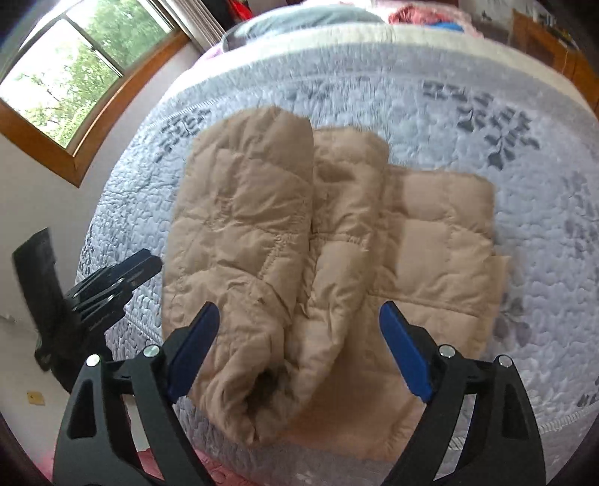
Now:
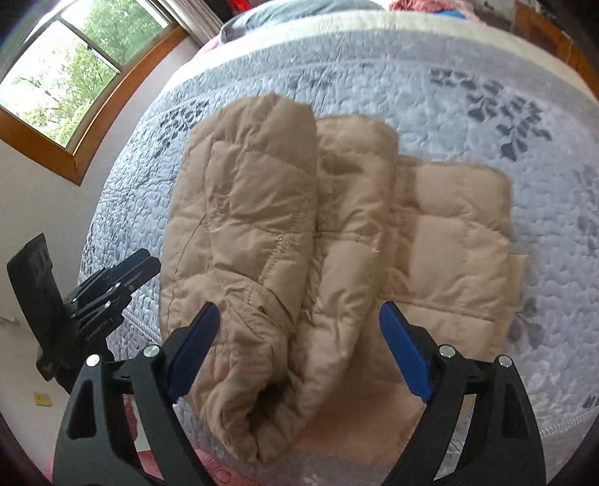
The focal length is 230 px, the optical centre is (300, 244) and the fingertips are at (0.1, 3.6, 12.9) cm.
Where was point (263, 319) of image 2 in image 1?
[262, 309]
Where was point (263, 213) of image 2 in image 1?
[265, 215]
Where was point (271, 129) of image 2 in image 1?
[273, 140]
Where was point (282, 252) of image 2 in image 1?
[280, 250]
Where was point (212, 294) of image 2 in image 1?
[215, 288]
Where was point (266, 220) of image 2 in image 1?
[267, 221]
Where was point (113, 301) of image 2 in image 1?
[116, 296]
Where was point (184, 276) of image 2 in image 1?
[187, 272]
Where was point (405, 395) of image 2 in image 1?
[394, 387]
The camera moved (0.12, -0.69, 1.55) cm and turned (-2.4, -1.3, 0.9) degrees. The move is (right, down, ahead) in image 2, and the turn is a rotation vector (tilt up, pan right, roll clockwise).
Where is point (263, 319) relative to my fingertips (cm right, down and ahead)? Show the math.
Match in image 1: (262, 309)
Lens distortion: small
Without the rotation = (262, 309) rotated by (2.4, 1.3, -0.9) degrees = (269, 299)
Disparity in y = 299 - 319 = -20 px
Pixels from centre = 299 - 244 = 55 px
Depth = (focal length · move down - pixels from centre · move ahead) / disparity = (230 · (-0.69) - 55 · 1.55) / (-20) = (-158.7 - 85.25) / (-20) = -243.95 / (-20) = 12.2 cm
Right of the camera = (x - centre x) · depth / focal length = (263 - 300) · 12.2 / 230 = -2.0 cm
Down from the camera = (y - centre y) · depth / focal length = (319 - 244) · 12.2 / 230 = 4.0 cm
From the fingertips = (right, down, depth) - fingertips = (-2.0, 4.0, 12.2) - (0.1, 3.6, 12.9) = (-2.1, 0.4, -0.7) cm
Would closing now pinch that exact spot? maybe
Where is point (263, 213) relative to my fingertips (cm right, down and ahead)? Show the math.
Match in image 1: (265, 215)
Lens distortion: small
Without the rotation = (265, 215) rotated by (2.4, 1.3, -0.9) degrees = (270, 206)
Disparity in x = 270 - 263 = 7 px, too small to triangulate
Depth ≈ 14.8 cm
Right of the camera = (x - centre x) · depth / focal length = (263 - 300) · 14.8 / 230 = -2.4 cm
Down from the camera = (y - centre y) · depth / focal length = (213 - 244) · 14.8 / 230 = -2.0 cm
From the fingertips = (right, down, depth) - fingertips = (-2.4, -2.0, 14.8) - (0.1, 3.6, 12.9) = (-2.5, -5.6, 1.9) cm
Would closing now pinch that exact spot? no
